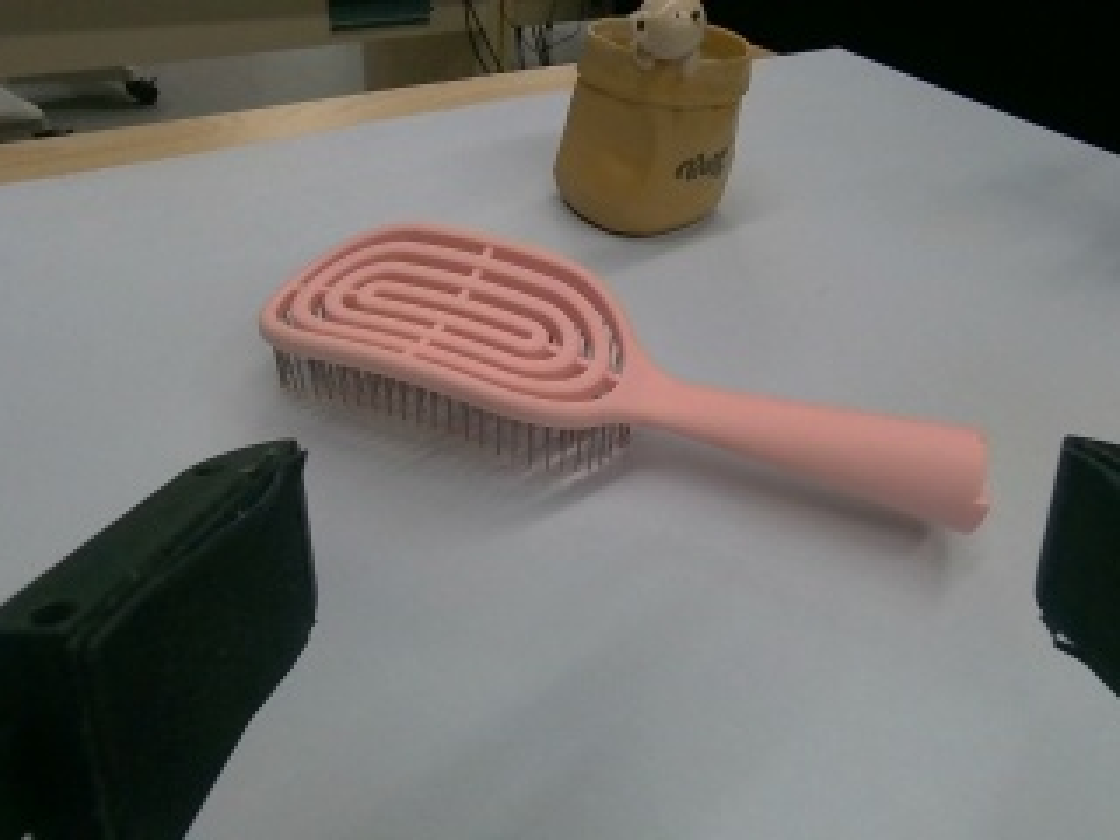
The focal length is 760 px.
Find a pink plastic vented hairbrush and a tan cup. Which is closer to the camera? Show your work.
Pink plastic vented hairbrush: pixel (442, 323), depth ~ 22.5 cm
Tan cup: pixel (642, 162), depth ~ 32.9 cm
Depths: 22.5 < 32.9
Closer: pink plastic vented hairbrush
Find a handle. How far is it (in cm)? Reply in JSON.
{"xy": [901, 463], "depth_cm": 21.1}
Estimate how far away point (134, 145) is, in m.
0.406
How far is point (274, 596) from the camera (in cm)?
7.9
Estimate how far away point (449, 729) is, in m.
0.167
